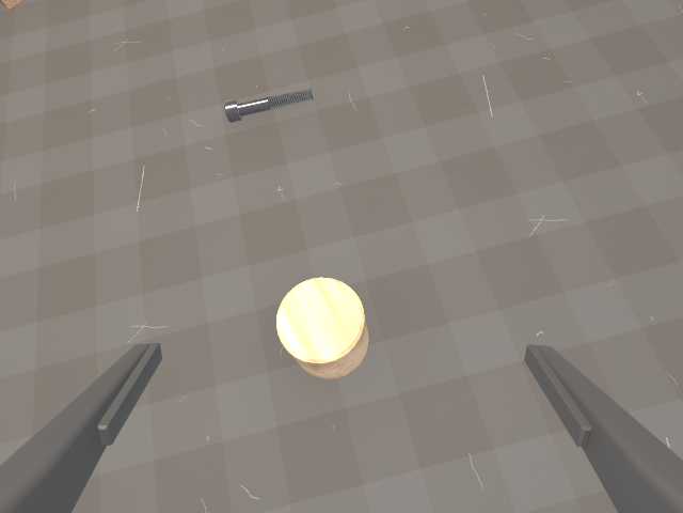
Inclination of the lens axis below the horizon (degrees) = 65
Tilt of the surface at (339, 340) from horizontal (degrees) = 0
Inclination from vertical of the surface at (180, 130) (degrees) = 90
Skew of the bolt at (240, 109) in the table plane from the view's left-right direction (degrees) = 11
